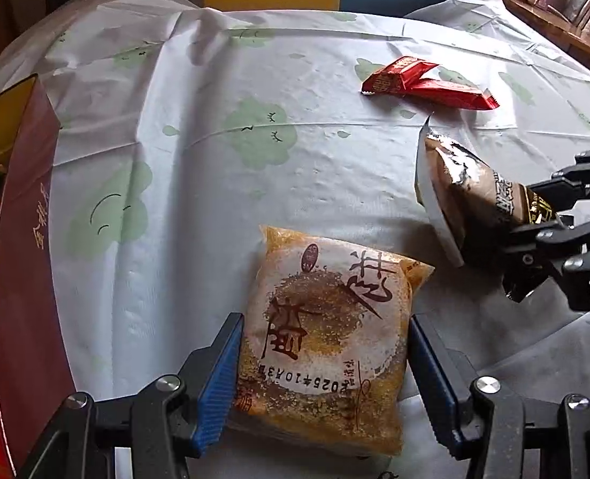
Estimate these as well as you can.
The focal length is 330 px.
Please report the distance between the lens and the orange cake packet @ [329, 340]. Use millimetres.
Approximately 105 mm.
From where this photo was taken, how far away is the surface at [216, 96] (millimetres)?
Approximately 221 mm.
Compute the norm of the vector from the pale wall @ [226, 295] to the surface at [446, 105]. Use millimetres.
I'd need a view that shows the pale wall, and this one doesn't.
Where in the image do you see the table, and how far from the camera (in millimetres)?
[206, 116], 209 mm
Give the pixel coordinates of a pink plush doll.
This image doesn't seem to have a pink plush doll in it.
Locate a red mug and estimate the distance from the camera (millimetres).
I can't tell, because I don't see any red mug.
